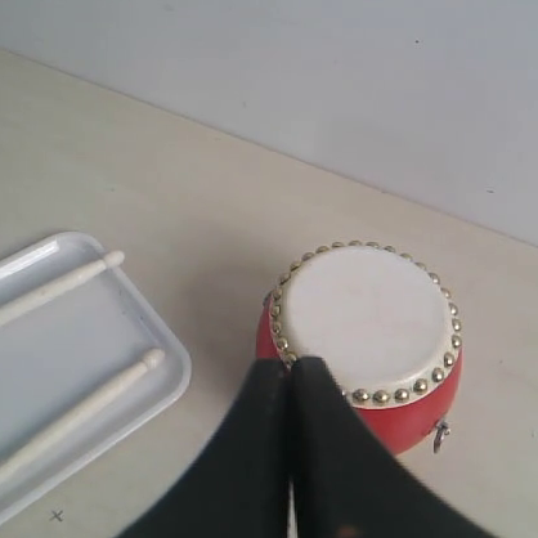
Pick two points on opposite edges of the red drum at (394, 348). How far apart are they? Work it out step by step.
Real size ≈ 13.2 cm
Endpoints: (286, 272), (454, 391)
Apparent size = sqrt((454 - 286)^2 + (391 - 272)^2) = 206 px
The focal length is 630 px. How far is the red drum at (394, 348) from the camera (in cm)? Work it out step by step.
Distance from the camera = focal length * real size / apparent size = 630 * 13.2 / 206 = 40.4 cm
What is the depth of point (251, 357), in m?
0.506
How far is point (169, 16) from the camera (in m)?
0.617
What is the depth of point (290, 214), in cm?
61.2
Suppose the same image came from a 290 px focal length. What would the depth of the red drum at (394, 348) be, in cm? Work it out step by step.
Distance from the camera = focal length * real size / apparent size = 290 * 13.2 / 206 = 18.6 cm
